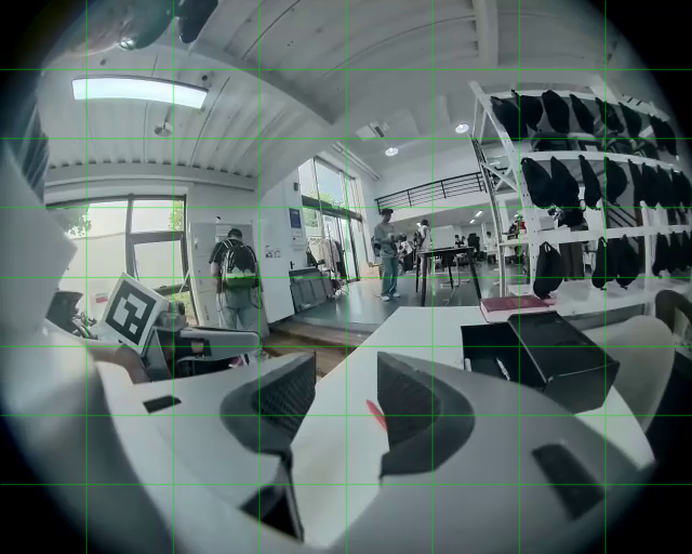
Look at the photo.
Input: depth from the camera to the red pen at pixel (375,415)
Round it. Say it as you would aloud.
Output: Twenty-one centimetres
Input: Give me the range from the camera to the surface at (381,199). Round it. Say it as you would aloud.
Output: Six hundred sixty-seven centimetres
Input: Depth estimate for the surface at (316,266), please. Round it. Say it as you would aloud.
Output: Three hundred fifty-six centimetres
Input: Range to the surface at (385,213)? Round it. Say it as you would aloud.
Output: Two hundred eighty-one centimetres
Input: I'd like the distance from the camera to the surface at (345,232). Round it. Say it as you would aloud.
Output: Five hundred forty-three centimetres
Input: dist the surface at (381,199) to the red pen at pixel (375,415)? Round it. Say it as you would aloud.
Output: Seven hundred forty-eight centimetres
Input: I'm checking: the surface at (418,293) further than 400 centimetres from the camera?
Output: No
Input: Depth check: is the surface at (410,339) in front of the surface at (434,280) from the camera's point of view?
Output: Yes
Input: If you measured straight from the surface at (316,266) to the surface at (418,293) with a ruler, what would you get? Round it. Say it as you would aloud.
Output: Two hundred eighteen centimetres
